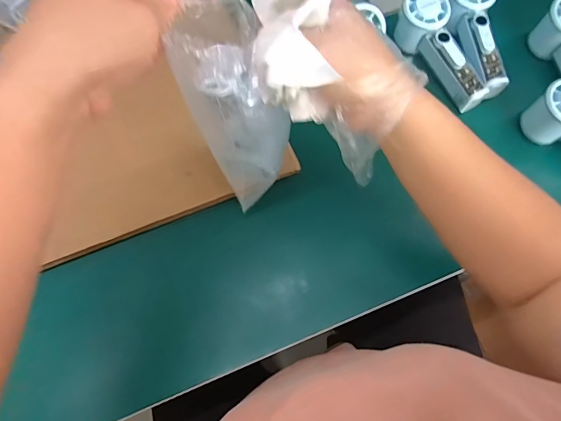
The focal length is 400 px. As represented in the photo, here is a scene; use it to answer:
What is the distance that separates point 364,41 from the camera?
26.6 cm

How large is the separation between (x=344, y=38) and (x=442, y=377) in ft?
0.751

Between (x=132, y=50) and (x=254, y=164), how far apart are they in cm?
16.2

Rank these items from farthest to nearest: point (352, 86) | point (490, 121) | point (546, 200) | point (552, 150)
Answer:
point (490, 121) > point (552, 150) > point (546, 200) > point (352, 86)

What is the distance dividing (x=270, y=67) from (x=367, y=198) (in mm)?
279

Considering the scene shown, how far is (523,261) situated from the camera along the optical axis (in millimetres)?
291

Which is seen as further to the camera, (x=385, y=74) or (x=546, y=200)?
(x=546, y=200)

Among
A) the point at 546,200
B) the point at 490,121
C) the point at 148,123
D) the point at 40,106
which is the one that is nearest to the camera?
the point at 40,106

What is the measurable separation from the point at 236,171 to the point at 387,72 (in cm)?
17.7

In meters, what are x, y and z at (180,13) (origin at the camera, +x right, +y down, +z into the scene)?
(-0.066, -0.135, 0.283)

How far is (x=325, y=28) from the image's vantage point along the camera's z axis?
26.3 centimetres

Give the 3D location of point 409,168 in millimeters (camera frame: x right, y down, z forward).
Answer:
(104, -34, 311)

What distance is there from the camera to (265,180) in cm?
40.2

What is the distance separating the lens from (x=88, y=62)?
21.8 centimetres

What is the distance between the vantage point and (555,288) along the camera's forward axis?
279 mm

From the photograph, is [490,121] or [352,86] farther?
[490,121]

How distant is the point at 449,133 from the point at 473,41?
0.267 m

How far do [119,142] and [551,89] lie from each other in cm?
46.0

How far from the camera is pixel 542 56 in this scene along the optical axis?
49.3 centimetres

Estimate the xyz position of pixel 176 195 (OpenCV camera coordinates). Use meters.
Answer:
(-0.112, -0.017, 0.458)

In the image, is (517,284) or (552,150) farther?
(552,150)

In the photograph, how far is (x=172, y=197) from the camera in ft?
1.498

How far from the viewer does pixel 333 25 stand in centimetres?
26.4
